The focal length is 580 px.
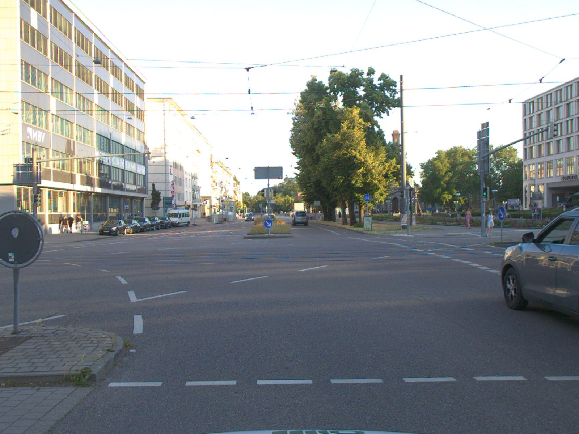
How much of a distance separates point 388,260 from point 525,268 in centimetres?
826

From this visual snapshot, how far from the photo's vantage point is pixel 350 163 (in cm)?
5561

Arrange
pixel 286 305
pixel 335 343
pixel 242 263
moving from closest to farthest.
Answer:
pixel 335 343
pixel 286 305
pixel 242 263

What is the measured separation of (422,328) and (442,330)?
10.7 inches

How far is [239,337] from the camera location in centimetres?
752

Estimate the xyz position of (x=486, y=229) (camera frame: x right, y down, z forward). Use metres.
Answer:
(13.15, 0.80, 39.13)

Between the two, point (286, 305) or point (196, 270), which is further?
point (196, 270)

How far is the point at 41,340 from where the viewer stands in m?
6.87

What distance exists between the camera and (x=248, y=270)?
15.5m

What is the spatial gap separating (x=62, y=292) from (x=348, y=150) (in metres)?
44.0

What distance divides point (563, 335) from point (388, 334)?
2233 millimetres

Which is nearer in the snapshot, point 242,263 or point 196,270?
point 196,270

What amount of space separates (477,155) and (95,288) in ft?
111

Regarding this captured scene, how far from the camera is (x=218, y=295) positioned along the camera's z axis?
36.5 ft

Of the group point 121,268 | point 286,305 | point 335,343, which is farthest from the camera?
point 121,268

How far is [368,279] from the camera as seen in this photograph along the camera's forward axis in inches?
530

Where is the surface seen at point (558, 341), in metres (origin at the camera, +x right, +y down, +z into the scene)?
(3.31, 1.47, 7.23)

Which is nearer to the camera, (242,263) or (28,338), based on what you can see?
(28,338)

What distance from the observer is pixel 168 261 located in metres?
19.5

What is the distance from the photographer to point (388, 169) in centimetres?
5678

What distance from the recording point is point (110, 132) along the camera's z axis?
7529 centimetres

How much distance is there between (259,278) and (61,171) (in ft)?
161

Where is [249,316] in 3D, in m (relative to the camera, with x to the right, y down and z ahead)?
(-0.61, 1.45, 8.95)
